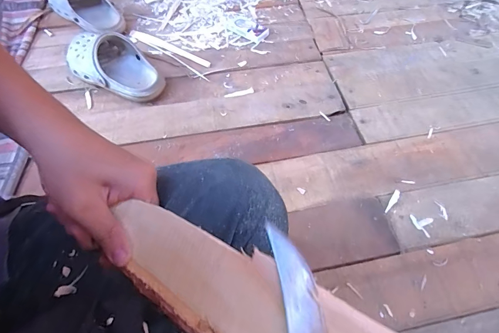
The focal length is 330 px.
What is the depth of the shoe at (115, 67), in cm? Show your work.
Edge pixels: (68, 45), (165, 83)
True size parallel to the image plane ~ 22.6 cm
Size in pixels = sqrt((165 - 68)**2 + (83 - 45)**2) = 104 px
Depth = focal length * true size / size in pixels = 330 * 22.6 / 104 = 71.7 cm
